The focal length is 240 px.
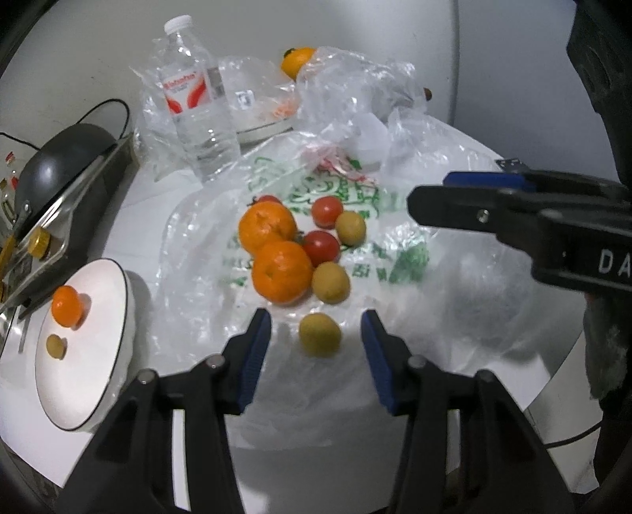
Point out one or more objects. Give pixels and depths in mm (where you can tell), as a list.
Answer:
- orange [298, 61]: 382 mm
- water bottle [198, 111]
- small green fruit [56, 347]
- flattened printed plastic bag [395, 245]: 186 mm
- white plate [99, 356]
- small mandarin [66, 305]

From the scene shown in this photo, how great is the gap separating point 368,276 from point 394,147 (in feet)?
0.455

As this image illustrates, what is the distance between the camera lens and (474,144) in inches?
11.99

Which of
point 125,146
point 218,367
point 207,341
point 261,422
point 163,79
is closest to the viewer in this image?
point 218,367

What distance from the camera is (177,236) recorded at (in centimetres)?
15.5

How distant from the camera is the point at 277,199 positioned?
8.38 inches

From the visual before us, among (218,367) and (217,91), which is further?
(217,91)

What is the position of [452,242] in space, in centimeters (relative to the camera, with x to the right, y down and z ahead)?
(11.3, -1.0, 17.4)

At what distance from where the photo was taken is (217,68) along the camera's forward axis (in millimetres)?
192

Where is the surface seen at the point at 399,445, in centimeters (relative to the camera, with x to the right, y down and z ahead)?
(4.7, 10.4, 9.5)

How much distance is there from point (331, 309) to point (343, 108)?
0.643 ft

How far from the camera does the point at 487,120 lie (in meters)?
0.385

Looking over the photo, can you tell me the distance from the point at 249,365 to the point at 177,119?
0.854 feet

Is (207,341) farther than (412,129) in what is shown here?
No

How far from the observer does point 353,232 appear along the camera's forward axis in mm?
180

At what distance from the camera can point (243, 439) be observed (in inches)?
4.13

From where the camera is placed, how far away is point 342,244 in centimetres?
19.4

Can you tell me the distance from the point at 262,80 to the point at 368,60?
193 millimetres
